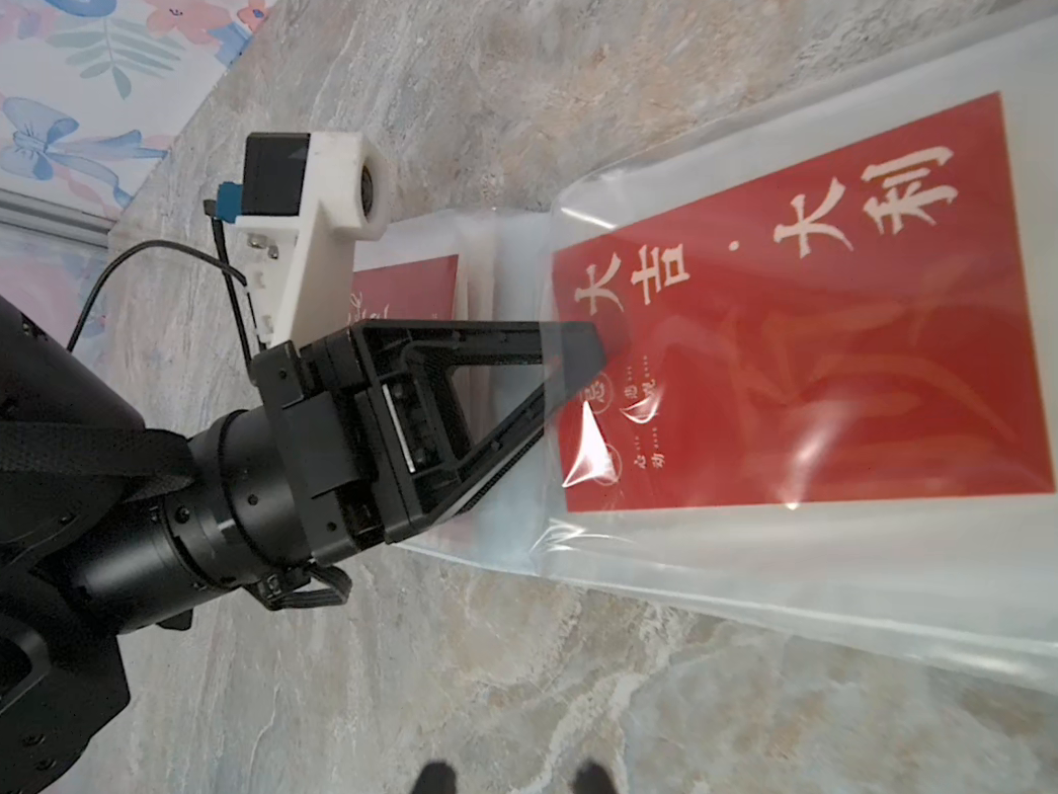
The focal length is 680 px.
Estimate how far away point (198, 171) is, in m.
0.63
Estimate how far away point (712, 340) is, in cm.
22.3
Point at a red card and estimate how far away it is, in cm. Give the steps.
Pixel: (814, 323)
Opposite edges: (608, 351), (1026, 292)
Size in pixels = sqrt((1026 - 608)**2 + (351 - 292)**2) = 422 px
Physical size ~ 12.3 cm
Distance = focal length * physical size / size in pixels = 680 * 12.3 / 422 = 19.8 cm
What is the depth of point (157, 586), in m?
0.23
